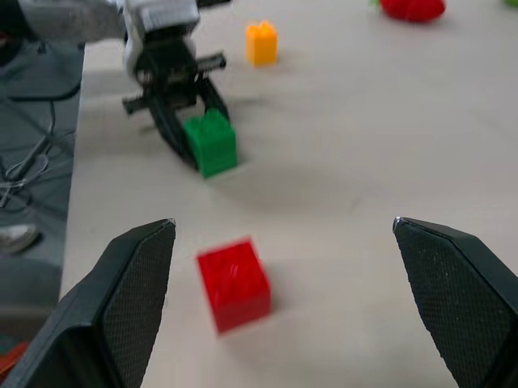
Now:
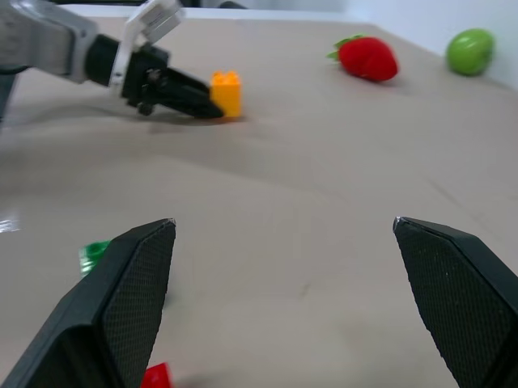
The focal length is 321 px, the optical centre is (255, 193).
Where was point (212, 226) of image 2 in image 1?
[265, 156]
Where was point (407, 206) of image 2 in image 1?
[450, 136]
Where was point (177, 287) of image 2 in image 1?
[239, 202]
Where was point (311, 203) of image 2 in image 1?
[354, 135]
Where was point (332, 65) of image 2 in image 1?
[373, 11]
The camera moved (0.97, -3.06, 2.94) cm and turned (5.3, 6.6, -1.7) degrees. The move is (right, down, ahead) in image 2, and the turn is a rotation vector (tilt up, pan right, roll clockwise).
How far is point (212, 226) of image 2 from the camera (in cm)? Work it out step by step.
In image 1: (265, 156)
Lens distortion: small
Corrected for the turn = (265, 156) rotated by (-5.3, -6.6, 1.7) degrees = (229, 186)
Disparity in y = 186 - 226 = -40 px
Pixels from centre = 186 - 193 = -7 px
Depth = (focal length * move down - pixels from centre * move ahead) / disparity = (321 * (-3.06) - (-7) * 2.94) / (-40) = (-982.26 - (-20.58)) / (-40) = -961.68 / (-40) = 24.0 cm
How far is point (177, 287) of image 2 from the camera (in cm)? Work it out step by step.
In image 1: (239, 202)
Lens distortion: small
Corrected for the turn = (239, 202) rotated by (-5.3, -6.6, 1.7) degrees = (201, 231)
Disparity in y = 231 - 287 = -56 px
Pixels from centre = 231 - 193 = 38 px
Depth = (focal length * move down - pixels from centre * move ahead) / disparity = (321 * (-3.06) - 38 * 2.94) / (-56) = (-982.26 - 111.72) / (-56) = -1093.98 / (-56) = 19.5 cm
